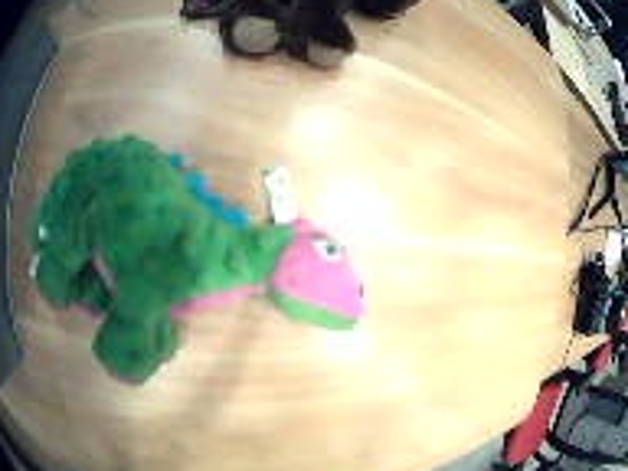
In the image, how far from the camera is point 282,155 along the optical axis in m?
0.20

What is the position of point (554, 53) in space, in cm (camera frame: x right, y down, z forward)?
(54.4, -48.1, 31.5)

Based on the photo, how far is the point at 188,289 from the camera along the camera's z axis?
0.13m

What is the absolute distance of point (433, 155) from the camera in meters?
0.22

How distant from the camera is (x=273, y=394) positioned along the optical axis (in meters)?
0.20

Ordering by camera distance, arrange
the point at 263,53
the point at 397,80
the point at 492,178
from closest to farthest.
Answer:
the point at 263,53
the point at 397,80
the point at 492,178

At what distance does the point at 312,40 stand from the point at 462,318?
0.31 m

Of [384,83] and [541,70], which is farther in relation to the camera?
[541,70]

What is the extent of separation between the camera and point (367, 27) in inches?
7.89

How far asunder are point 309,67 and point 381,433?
0.37m

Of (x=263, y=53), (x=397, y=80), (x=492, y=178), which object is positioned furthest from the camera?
(x=492, y=178)

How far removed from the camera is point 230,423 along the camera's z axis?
19.3 cm

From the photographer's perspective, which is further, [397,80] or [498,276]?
[498,276]

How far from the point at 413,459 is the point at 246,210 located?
13.89 inches

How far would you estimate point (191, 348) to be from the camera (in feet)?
0.62

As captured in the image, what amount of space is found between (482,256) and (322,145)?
215mm

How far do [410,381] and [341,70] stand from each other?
31.8 centimetres

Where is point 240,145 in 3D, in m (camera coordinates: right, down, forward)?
(-0.060, -0.068, 0.190)

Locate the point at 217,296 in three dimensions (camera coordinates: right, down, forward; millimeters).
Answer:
(-58, 34, 145)

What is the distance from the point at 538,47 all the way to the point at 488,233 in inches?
16.34

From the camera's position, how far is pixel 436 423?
0.23 m

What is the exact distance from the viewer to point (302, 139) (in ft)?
0.65

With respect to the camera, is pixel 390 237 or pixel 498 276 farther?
pixel 498 276
